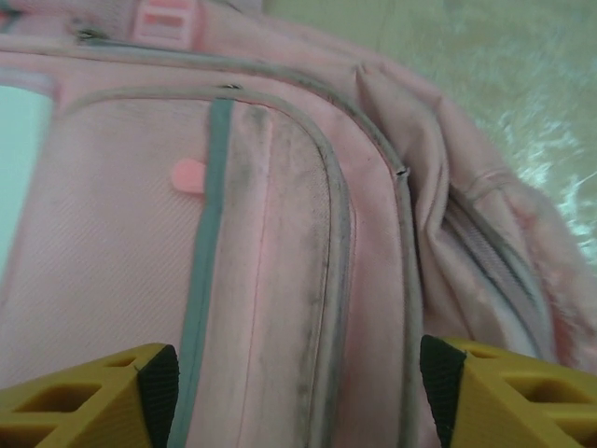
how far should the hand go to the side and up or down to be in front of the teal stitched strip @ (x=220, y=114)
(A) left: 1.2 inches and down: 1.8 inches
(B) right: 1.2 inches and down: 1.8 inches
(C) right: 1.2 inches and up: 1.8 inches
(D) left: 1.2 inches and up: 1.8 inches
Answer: (D)
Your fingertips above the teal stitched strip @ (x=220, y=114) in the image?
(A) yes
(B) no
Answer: (B)
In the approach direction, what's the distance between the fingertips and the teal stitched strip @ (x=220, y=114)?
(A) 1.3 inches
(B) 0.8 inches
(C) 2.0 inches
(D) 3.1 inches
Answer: (D)
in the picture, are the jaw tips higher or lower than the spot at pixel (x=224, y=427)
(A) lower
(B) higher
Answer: (B)
